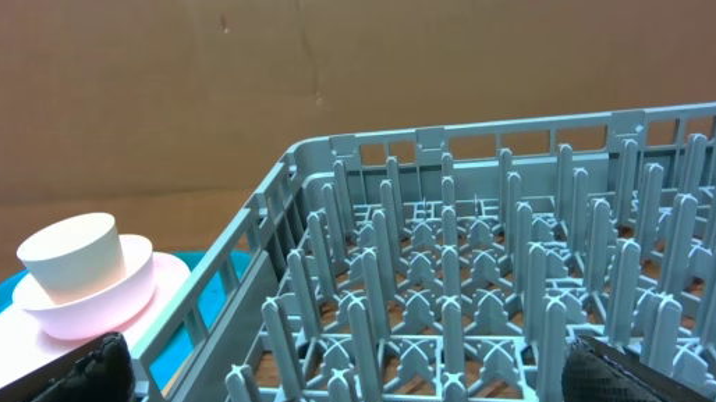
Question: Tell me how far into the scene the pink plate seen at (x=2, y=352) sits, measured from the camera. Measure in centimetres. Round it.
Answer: The pink plate seen at (x=2, y=352) sits about 37 centimetres away.

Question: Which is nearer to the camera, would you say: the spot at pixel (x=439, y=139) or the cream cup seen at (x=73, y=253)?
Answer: The cream cup seen at (x=73, y=253) is closer to the camera.

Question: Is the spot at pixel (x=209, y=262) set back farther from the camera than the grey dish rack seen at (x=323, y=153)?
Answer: no

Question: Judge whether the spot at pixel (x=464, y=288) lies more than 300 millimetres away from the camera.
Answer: yes

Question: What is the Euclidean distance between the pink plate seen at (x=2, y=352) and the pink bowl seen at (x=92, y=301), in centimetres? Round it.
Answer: Just about 9 centimetres.

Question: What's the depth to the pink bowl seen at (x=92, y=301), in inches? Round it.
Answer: That's 14 inches.

